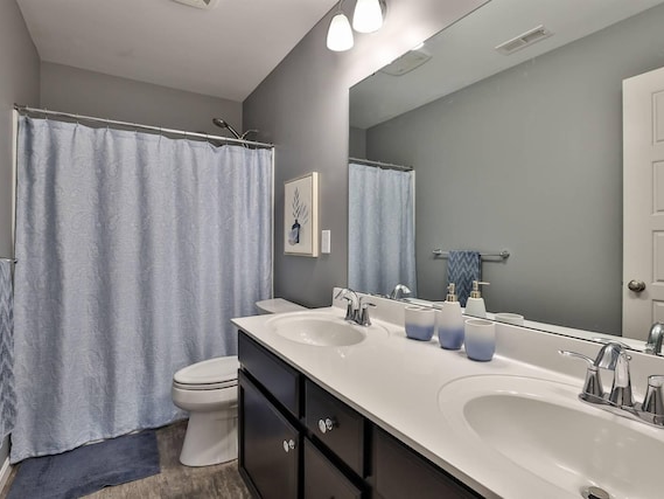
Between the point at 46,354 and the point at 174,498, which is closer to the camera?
the point at 174,498

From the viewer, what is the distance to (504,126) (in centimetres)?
112

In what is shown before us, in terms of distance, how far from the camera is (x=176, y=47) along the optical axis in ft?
7.11

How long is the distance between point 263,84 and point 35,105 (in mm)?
1495

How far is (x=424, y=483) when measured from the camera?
2.02ft

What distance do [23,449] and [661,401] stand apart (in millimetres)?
2639

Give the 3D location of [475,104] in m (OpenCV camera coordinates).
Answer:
(0.49, -0.50, 1.21)

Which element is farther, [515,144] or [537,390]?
[515,144]

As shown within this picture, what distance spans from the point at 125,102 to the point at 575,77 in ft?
9.19

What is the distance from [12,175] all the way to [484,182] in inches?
89.4

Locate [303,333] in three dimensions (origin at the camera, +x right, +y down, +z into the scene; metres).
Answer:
(-0.13, 0.39, 1.58)

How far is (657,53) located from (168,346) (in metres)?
2.50

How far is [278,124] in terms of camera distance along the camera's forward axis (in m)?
2.43

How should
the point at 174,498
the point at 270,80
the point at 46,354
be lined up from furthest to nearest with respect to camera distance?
the point at 270,80 → the point at 46,354 → the point at 174,498

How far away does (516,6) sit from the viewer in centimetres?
108

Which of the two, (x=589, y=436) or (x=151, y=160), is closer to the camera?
(x=589, y=436)

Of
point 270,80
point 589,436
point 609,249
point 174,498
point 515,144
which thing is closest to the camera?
point 589,436

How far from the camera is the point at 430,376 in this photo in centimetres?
90

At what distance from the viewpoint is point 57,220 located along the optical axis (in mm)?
1886

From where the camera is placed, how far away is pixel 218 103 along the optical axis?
2.93m

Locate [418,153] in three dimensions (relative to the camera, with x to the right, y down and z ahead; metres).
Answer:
(0.35, -0.39, 1.43)

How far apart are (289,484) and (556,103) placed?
1.38m

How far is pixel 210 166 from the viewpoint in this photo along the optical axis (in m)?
2.33
